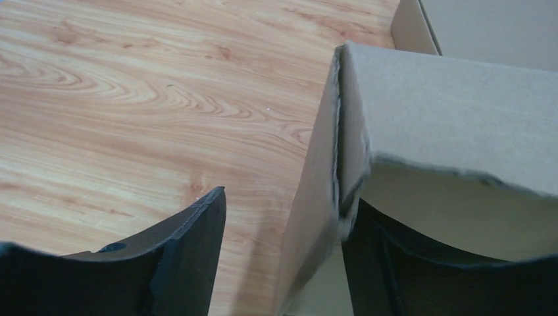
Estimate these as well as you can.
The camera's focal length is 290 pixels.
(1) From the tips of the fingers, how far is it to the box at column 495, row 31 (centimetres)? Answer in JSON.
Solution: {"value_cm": 31.4}
